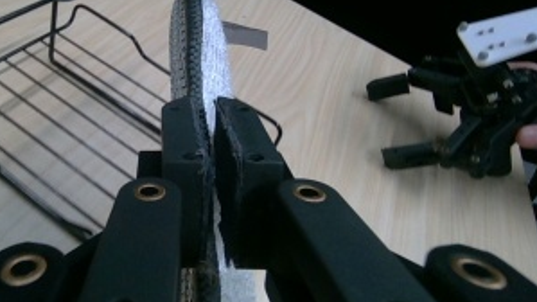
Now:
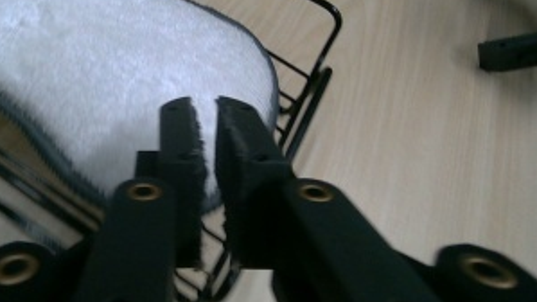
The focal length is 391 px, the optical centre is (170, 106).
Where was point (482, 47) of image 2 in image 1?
[384, 152]
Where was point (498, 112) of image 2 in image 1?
[396, 199]
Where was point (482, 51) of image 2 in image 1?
[384, 154]
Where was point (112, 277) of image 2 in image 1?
on the gripper
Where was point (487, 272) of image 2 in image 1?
on the gripper
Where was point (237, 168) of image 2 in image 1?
on the gripper
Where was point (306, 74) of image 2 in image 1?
hidden
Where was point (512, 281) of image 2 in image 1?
on the gripper
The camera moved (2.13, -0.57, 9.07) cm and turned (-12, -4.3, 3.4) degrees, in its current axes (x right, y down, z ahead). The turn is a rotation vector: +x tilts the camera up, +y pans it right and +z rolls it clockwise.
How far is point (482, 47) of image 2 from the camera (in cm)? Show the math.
Same point in image 1: (384, 152)
Lens distortion: small
With the camera's turn undone = (384, 152) rotated by (12, 4.3, -3.4) degrees = (424, 56)
Parallax in x = 424 - 482 = -58 px
Pixels from centre = 424 - 170 = 254 px
Depth = (focal length * move right - pixels from centre * move ahead) / parallax = (391 * 2.13 - 254 * 9.07) / (-58) = (832.83 - 2303.78) / (-58) = -1470.95 / (-58) = 25.4 cm
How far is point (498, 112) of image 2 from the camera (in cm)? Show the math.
Same point in image 1: (396, 199)
Lens distortion: small
With the camera's turn undone = (396, 199) rotated by (12, 4.3, -3.4) degrees = (434, 103)
Parallax in x = 434 - 498 = -64 px
Pixels from centre = 434 - 170 = 264 px
Depth = (focal length * move right - pixels from centre * move ahead) / parallax = (391 * 2.13 - 264 * 9.07) / (-64) = (832.83 - 2394.48) / (-64) = -1561.65 / (-64) = 24.4 cm
